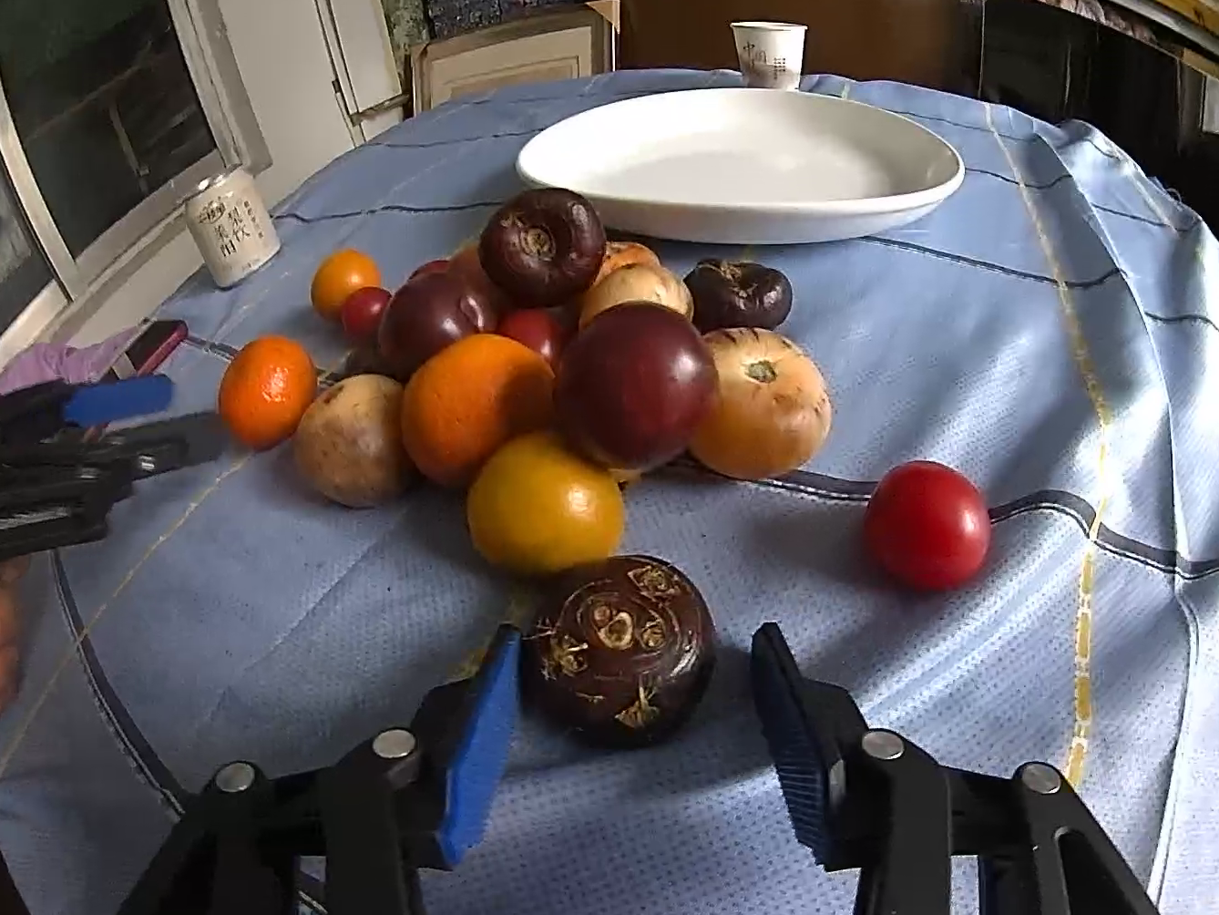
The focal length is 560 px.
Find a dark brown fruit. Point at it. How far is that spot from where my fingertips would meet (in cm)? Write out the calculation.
Where the fingertips would meet: pixel (647, 650), depth ≈ 12.9 cm
Dark brown fruit: pixel (619, 645), depth ≈ 10.9 cm
Forward = object depth - fingertip depth = 10.9 - 12.9 = -2.0 cm
Right of the fingertips ≈ -0.6 cm
Down from the fingertips ≈ -0.7 cm
Straight-line distance = √(forward² + right² + down²) = √((-2.0)² + (-0.6)² + (-0.7)²) = 2.2 cm
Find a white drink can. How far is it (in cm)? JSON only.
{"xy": [230, 225], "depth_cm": 30.0}
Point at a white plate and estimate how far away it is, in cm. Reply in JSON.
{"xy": [706, 164], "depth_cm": 31.0}
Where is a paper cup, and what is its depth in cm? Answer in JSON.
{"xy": [772, 48], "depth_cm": 38.7}
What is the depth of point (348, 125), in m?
1.168
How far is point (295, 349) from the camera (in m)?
0.191
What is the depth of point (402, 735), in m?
0.076
